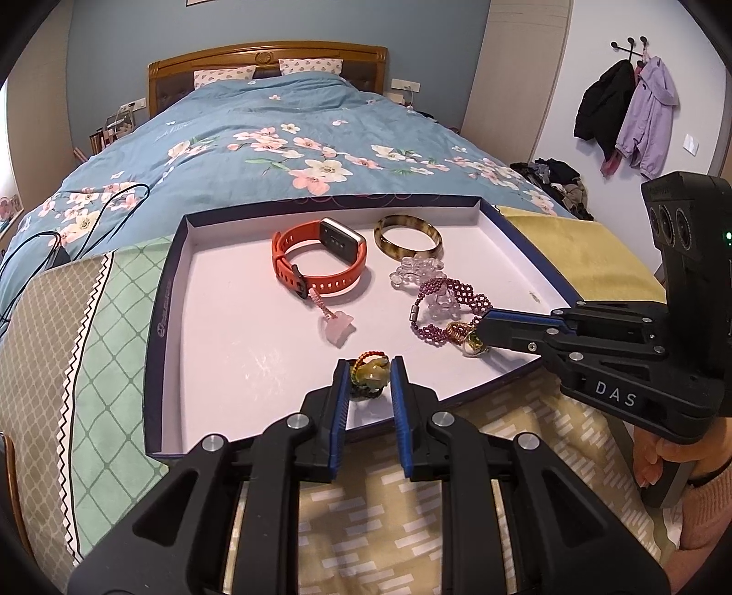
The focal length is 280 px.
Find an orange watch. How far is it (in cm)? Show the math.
Pixel: (339, 238)
Opposite edges: (273, 268), (366, 247)
Apparent size = √((366 − 273)² + (268 − 247)²) = 95 px
True size ≈ 6.6 cm
Depth = focal length × true size ÷ apparent size = 280 × 6.6 ÷ 95 = 19.5 cm
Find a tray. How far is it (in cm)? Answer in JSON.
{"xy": [237, 350], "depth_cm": 15.1}
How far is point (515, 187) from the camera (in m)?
0.709
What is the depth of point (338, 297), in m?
0.191
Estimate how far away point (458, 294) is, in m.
0.193
